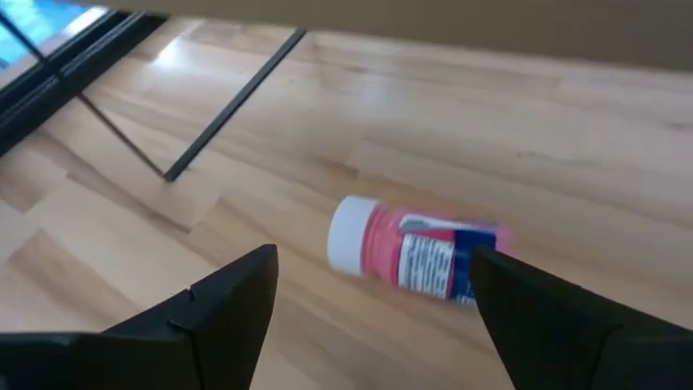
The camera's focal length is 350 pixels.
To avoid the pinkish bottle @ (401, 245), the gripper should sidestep left.
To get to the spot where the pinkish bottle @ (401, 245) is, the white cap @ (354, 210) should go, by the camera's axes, 20 millimeters to the right, 15 millimeters down and 17 millimeters back.
